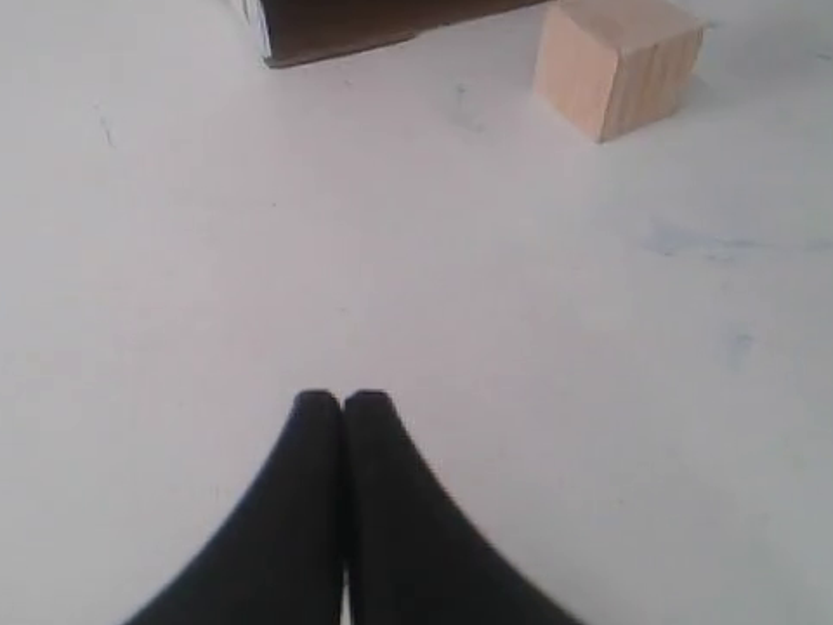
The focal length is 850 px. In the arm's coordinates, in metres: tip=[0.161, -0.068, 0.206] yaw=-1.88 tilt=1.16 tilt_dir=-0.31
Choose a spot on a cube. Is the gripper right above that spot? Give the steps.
Cube: pixel (616, 61)
Where the gripper would land: below the image
Gap right in the image ≈ 0.151 m
Gap up in the image ≈ 0.320 m
Image right, in the arm's axes = (cos(yaw), sin(yaw)) = (cos(-1.88), sin(-1.88)) = (-0.304, -0.953)
Image up, in the arm's axes = (-sin(yaw), cos(yaw)) = (0.953, -0.304)
Move = gap right × image right + gap up × image up = 0.151 × (-0.304, -0.953) + 0.320 × (0.953, -0.304) = (0.259, -0.241) m
Goal = tip + move = (0.161, -0.068) + (0.259, -0.241) = (0.420, -0.309) m
Length of the move = √(0.259² + (-0.241)²) = 0.354 m
Lined up (within 0.02 m)? 0.354 ≥ 0.02, so no
